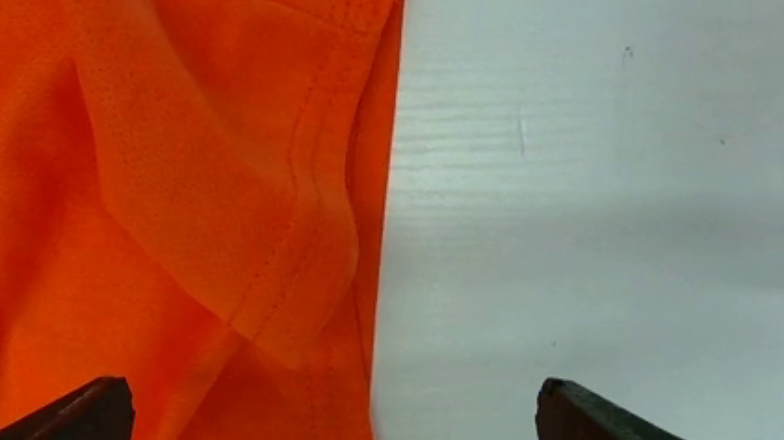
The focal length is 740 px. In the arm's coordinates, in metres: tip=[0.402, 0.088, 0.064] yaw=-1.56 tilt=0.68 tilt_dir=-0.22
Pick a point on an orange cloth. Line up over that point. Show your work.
Orange cloth: at (65, 117)
Where the gripper would land: (316, 367)
Error right in the image ≈ -0.056 m
Error up in the image ≈ 0.057 m
Image right, in the arm's axes = (cos(yaw), sin(yaw)) = (cos(-1.56), sin(-1.56)) = (0.011, -1.000)
Image up, in the arm's axes = (-sin(yaw), cos(yaw)) = (1.000, 0.011)
Move = error right × image right + error up × image up = -0.056 × (0.011, -1.000) + 0.057 × (1.000, 0.011) = (0.056, 0.057) m
Target = tip + move = (0.402, 0.088) + (0.056, 0.057) = (0.458, 0.145) m
Length of the move = √(0.056² + 0.057²) = 0.080 m
Lined up before moving (within 0.02 m)? 0.080 ≥ 0.02, so no
